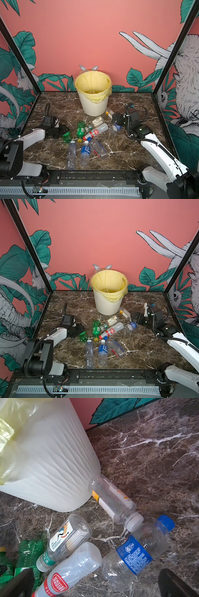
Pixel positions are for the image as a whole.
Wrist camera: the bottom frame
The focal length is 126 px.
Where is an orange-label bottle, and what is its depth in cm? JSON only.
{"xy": [113, 502], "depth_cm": 27.1}
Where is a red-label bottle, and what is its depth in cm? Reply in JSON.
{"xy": [68, 574], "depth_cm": 26.0}
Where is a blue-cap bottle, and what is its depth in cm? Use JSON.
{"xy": [134, 554], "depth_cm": 21.9}
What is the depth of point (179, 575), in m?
0.229
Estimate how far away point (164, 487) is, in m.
0.290
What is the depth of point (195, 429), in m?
0.302
